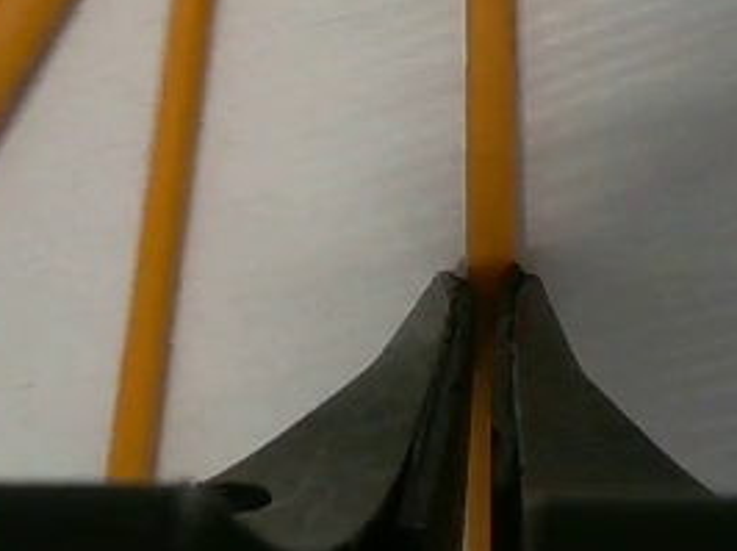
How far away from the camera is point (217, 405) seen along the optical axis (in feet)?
0.565

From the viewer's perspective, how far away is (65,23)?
0.497ft

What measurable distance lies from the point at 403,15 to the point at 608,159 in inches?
1.26

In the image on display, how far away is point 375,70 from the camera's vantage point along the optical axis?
0.463ft

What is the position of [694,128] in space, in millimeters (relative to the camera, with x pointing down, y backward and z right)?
(-18, -132, 41)

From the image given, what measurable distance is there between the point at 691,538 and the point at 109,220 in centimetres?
13.9

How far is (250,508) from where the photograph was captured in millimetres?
76

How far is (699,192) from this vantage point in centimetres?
13.5

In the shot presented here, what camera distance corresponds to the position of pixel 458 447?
0.090m

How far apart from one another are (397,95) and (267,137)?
0.77 inches

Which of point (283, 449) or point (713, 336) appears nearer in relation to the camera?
point (283, 449)

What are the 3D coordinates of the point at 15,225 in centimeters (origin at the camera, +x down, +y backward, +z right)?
(-0.8, -16.8, -5.1)

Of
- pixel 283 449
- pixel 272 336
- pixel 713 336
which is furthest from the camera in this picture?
pixel 272 336

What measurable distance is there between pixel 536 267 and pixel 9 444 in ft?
0.307

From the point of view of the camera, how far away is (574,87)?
13.4 centimetres

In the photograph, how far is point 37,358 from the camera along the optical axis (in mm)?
178

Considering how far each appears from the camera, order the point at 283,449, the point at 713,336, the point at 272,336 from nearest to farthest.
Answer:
the point at 283,449, the point at 713,336, the point at 272,336

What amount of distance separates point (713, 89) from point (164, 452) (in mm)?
102

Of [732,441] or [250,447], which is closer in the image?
[732,441]

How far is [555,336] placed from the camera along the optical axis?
118 mm

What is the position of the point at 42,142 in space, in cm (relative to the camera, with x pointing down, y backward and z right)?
(-1.9, -16.1, -4.5)
